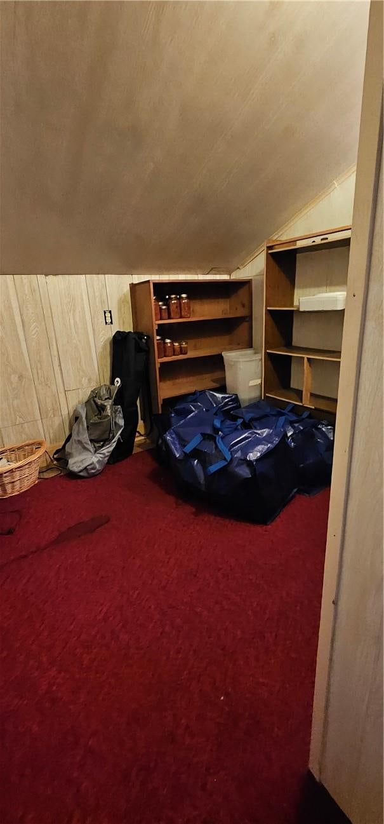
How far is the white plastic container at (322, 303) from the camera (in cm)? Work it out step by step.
Edge pixels: (298, 303), (345, 300)
True span ≈ 28.7 cm
Span in pixels = sqrt((345 - 298)^2 + (303 - 300)^2) = 47 px
Focal length ≈ 370 px
Distance from the camera = focal length * true span / span in pixels = 370 * 28.7 / 47 = 225.9 cm
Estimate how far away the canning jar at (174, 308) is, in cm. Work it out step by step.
Edge pixels: (173, 294), (175, 319)
True span ≈ 18.0 cm
Span in pixels = sqrt((175 - 173)^2 + (319 - 294)^2) = 25 px
Distance from the camera = focal length * true span / span in pixels = 370 * 18.0 / 25 = 266.4 cm
